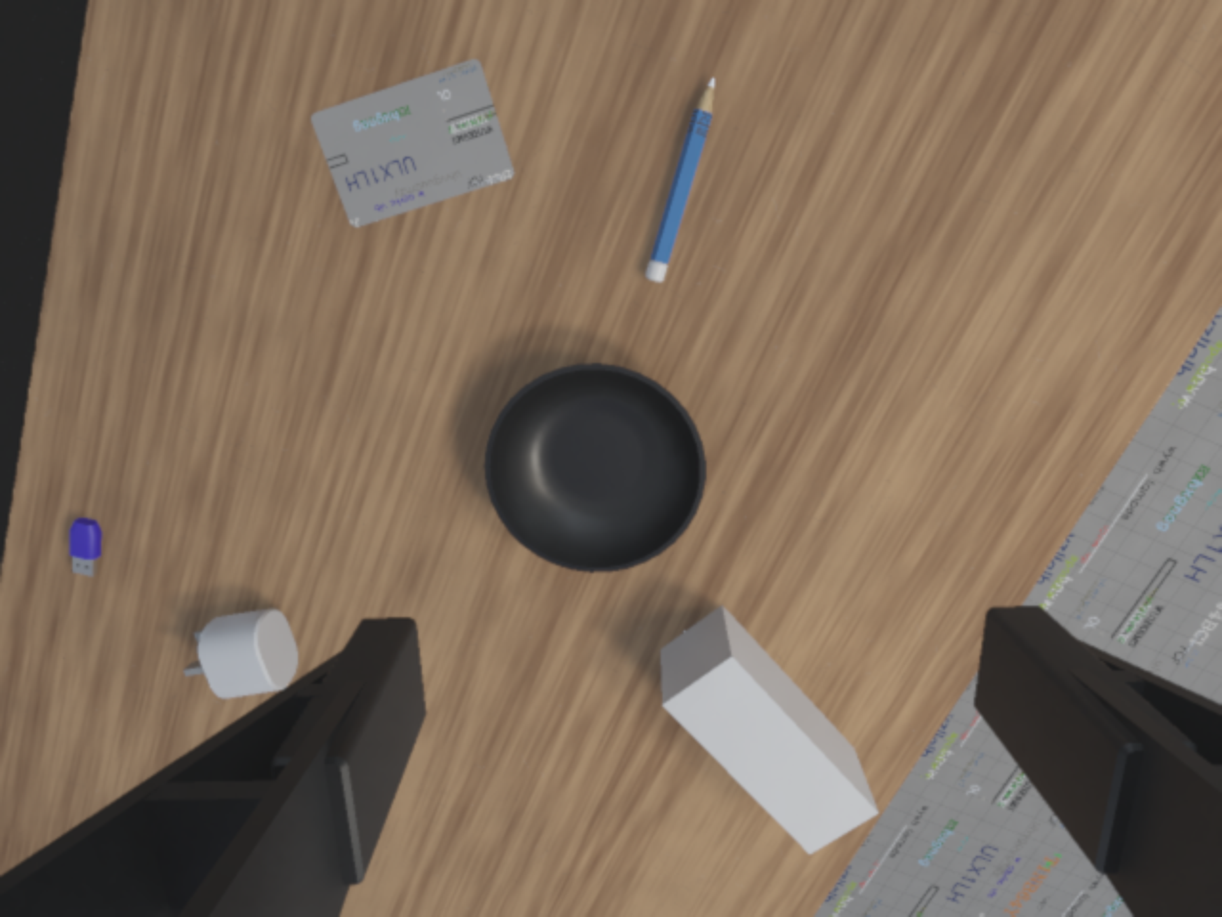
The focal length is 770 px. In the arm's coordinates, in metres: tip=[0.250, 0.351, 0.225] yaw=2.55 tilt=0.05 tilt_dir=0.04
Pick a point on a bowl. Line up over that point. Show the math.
Bowl: pixel (594, 469)
Where the gripper would land: (658, 316)
Gap right in the image ≈ -0.035 m
Gap up in the image ≈ -0.080 m
Image right, in the arm's axes = (cos(yaw), sin(yaw)) = (cos(2.55), sin(2.55)) = (-0.830, 0.558)
Image up, in the arm's axes = (-sin(yaw), cos(yaw)) = (-0.558, -0.830)
Move = gap right × image right + gap up × image up = -0.035 × (-0.830, 0.558) + (-0.080) × (-0.558, -0.830) = (0.074, 0.047) m
New position = tip + move = (0.250, 0.351) + (0.074, 0.047) = (0.324, 0.398) m
Distance to move = √(0.074² + 0.047²) = 0.088 m
Lined up already (within 0.02 m)? 0.088 ≥ 0.02, so no
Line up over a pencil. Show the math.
Pencil: pixel (680, 186)
Where the gripper would land: (658, 316)
Gap right in the image ≈ 0.011 m
Gap up in the image ≈ 0.061 m
Image right, in the arm's axes = (cos(yaw), sin(yaw)) = (cos(2.55), sin(2.55)) = (-0.830, 0.558)
Image up, in the arm's axes = (-sin(yaw), cos(yaw)) = (-0.558, -0.830)
Move = gap right × image right + gap up × image up = 0.011 × (-0.830, 0.558) + 0.061 × (-0.558, -0.830) = (-0.043, -0.044) m
New position = tip + move = (0.250, 0.351) + (-0.043, -0.044) = (0.207, 0.307) m
Distance to move = √((-0.043)² + (-0.044)²) = 0.062 m
Lined up already (within 0.02 m)? 0.062 ≥ 0.02, so no
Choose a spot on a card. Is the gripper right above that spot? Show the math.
Card: pixel (413, 144)
Where the gripper would land: (658, 316)
Gap right in the image ≈ -0.117 m
Gap up in the image ≈ 0.084 m
Image right, in the arm's axes = (cos(yaw), sin(yaw)) = (cos(2.55), sin(2.55)) = (-0.830, 0.558)
Image up, in the arm's axes = (-sin(yaw), cos(yaw)) = (-0.558, -0.830)
Move = gap right × image right + gap up × image up = -0.117 × (-0.830, 0.558) + 0.084 × (-0.558, -0.830) = (0.050, -0.135) m
New position = tip + move = (0.250, 0.351) + (0.050, -0.135) = (0.300, 0.216) m
Distance to move = √(0.050² + (-0.135)²) = 0.144 m
Lined up (within 0.02 m)? 0.144 ≥ 0.02, so no
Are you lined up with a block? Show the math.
Block: pixel (764, 730)
Where the gripper would land: (658, 316)
Gap right in the image ≈ 0.054 m
Gap up in the image ≈ -0.211 m
Image right, in the arm's axes = (cos(yaw), sin(yaw)) = (cos(2.55), sin(2.55)) = (-0.830, 0.558)
Image up, in the arm's axes = (-sin(yaw), cos(yaw)) = (-0.558, -0.830)
Move = gap right × image right + gap up × image up = 0.054 × (-0.830, 0.558) + (-0.211) × (-0.558, -0.830) = (0.073, 0.205) m
New position = tip + move = (0.250, 0.351) + (0.073, 0.205) = (0.323, 0.556) m
Distance to move = √(0.073² + 0.205²) = 0.218 m
Lined up (within 0.02 m)? 0.218 ≥ 0.02, so no
